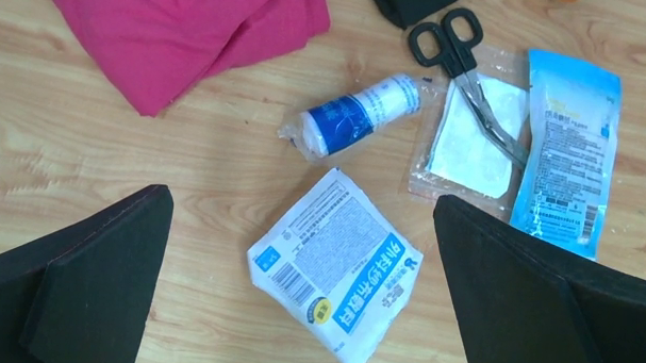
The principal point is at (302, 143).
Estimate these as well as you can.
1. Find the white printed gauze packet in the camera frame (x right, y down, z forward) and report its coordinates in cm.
(2.1, 8.3, 31.6)
